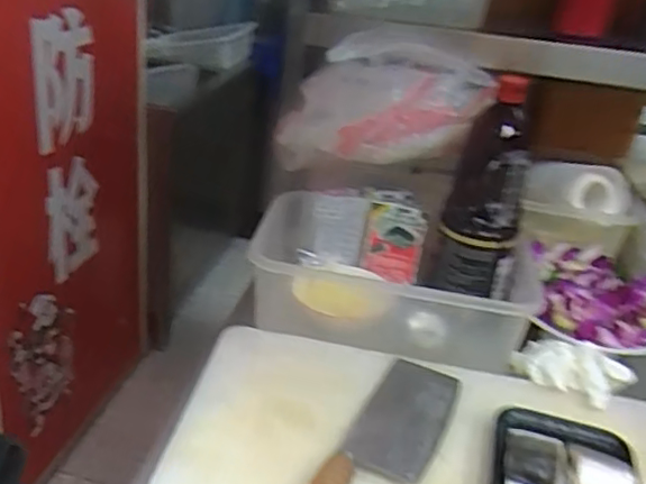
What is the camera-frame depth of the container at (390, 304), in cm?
87.4
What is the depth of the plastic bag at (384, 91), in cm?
87.7
